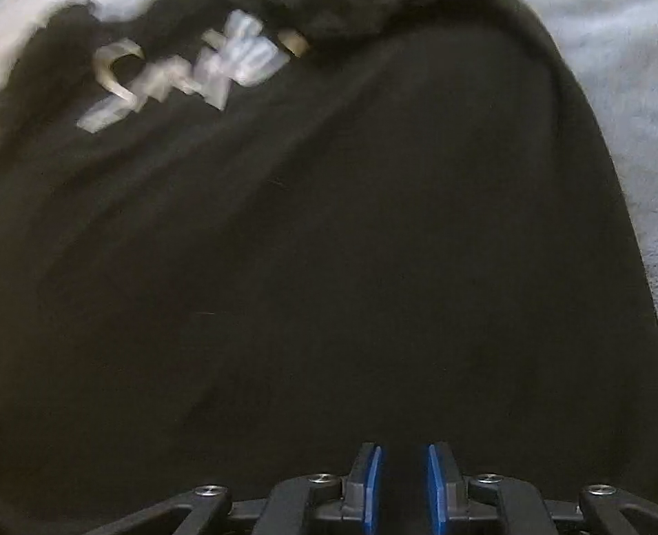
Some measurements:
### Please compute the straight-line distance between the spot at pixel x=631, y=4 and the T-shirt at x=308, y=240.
~25.3 centimetres

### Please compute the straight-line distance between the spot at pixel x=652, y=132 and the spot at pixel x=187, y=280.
~23.5 centimetres

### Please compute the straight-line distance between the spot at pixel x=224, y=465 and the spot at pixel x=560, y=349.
~13.8 centimetres

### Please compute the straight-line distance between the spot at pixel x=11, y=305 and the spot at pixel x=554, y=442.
~30.5 centimetres

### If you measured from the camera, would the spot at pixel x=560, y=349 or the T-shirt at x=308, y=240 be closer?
the spot at pixel x=560, y=349

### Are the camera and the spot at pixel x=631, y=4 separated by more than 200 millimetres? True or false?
true

